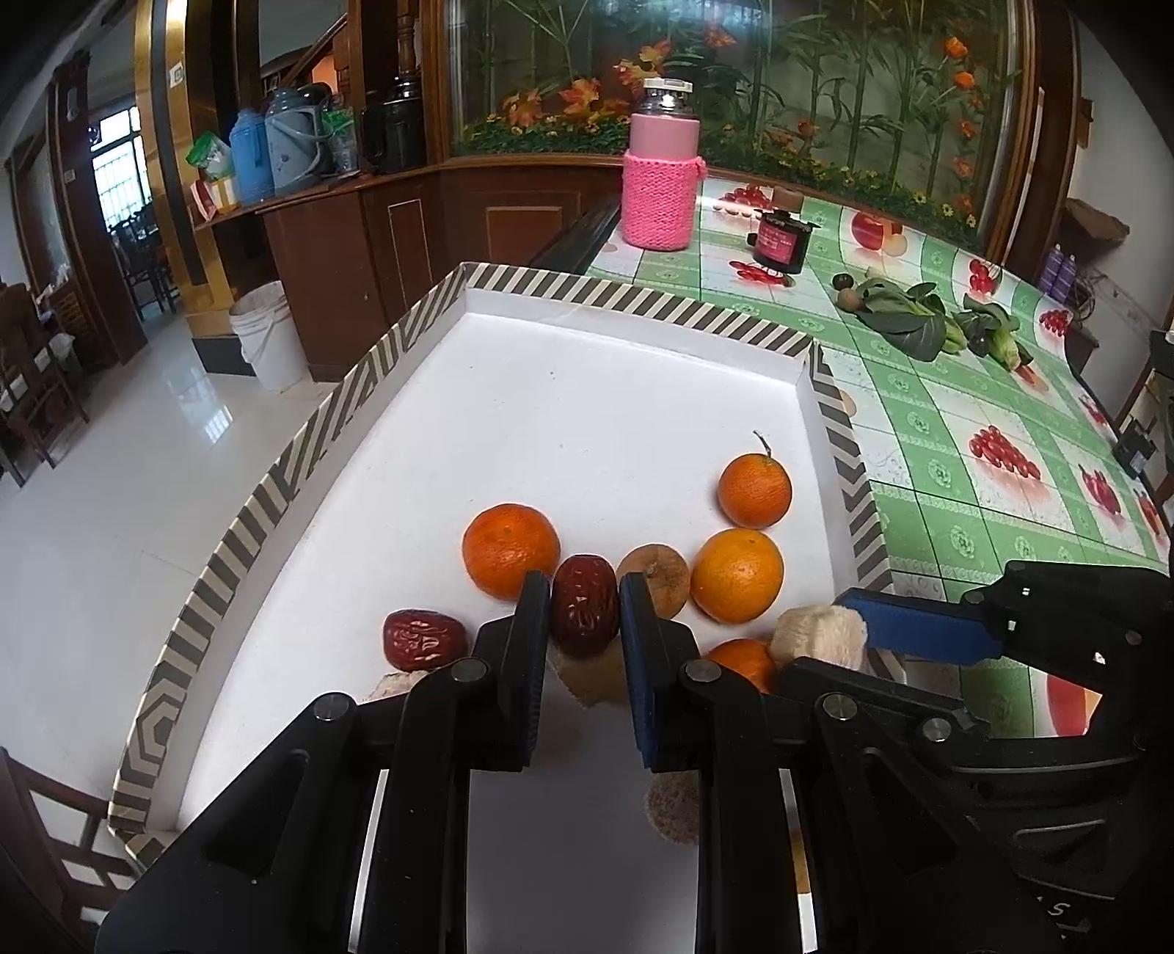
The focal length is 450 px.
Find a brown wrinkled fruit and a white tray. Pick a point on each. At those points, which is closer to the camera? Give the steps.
Brown wrinkled fruit: pixel (585, 604), depth ≈ 11.5 cm
White tray: pixel (519, 389), depth ≈ 23.1 cm
Comparison: 11.5 < 23.1
Answer: brown wrinkled fruit
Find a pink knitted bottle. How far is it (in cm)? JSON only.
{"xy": [662, 166], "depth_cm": 35.2}
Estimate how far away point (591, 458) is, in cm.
20.4
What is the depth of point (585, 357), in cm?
25.7
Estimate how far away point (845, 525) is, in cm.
17.1
